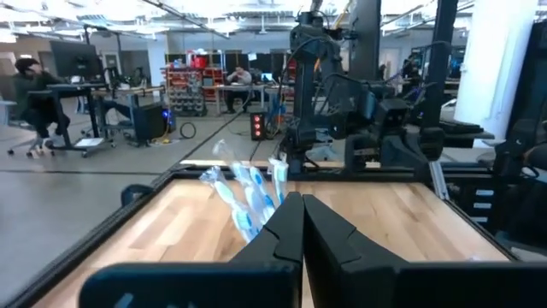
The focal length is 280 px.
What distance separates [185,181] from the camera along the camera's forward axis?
0.781 meters

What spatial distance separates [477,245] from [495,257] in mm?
34

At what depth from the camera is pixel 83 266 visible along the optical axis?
1.487 feet

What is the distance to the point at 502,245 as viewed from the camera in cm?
49.9

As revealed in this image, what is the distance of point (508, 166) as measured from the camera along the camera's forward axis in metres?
0.768

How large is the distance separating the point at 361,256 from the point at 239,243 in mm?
485

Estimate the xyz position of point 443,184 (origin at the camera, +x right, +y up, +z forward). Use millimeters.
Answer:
(430, -70, 706)

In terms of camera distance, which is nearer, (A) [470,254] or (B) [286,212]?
(B) [286,212]

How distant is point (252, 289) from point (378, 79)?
0.562 m

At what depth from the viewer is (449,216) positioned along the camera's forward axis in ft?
1.968

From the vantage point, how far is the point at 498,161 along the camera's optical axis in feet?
2.549

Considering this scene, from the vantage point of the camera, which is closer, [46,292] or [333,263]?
[333,263]

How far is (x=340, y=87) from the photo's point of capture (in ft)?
1.966

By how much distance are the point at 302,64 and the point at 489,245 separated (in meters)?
0.529

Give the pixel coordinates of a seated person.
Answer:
(35, 94)

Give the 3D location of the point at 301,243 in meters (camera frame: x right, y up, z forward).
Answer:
(0.006, -0.021, 0.069)

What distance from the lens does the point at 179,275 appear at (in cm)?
3.5

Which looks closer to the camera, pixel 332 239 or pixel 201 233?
pixel 332 239
